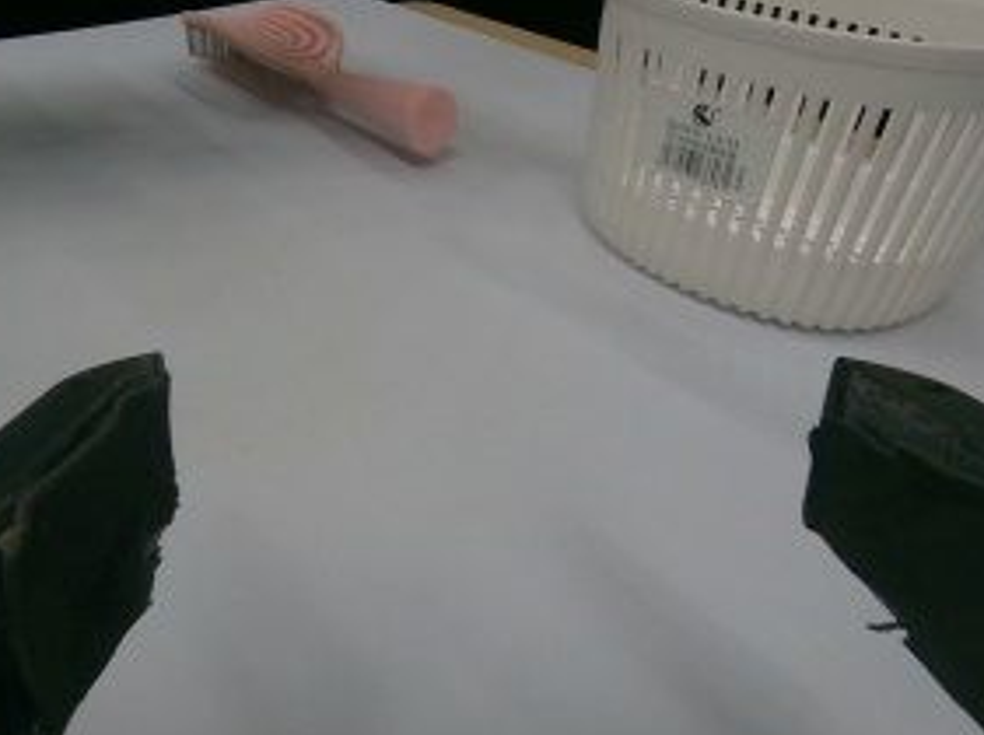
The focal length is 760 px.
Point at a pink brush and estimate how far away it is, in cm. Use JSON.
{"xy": [271, 47], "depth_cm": 43.5}
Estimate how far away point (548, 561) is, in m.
0.189
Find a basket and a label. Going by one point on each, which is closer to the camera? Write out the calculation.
Basket: pixel (831, 99), depth: about 22.2 cm
Label: pixel (716, 141), depth: about 24.9 cm
Comparison: 22.2 < 24.9
Closer to the camera: basket
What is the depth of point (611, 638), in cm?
17.2
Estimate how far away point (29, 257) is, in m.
0.299
